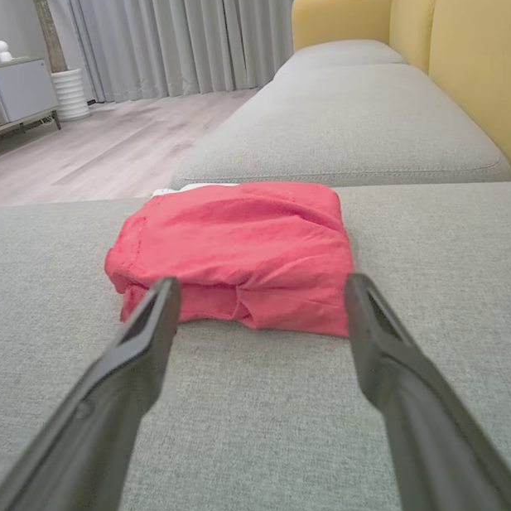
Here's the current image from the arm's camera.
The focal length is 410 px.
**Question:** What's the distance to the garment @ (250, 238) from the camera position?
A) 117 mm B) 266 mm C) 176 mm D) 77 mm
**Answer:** B

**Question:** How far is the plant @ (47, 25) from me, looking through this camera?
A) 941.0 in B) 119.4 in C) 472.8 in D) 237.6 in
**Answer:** B

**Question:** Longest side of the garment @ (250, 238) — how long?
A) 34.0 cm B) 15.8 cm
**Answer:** B

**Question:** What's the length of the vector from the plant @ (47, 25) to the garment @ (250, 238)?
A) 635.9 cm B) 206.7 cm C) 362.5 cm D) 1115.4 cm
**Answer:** C

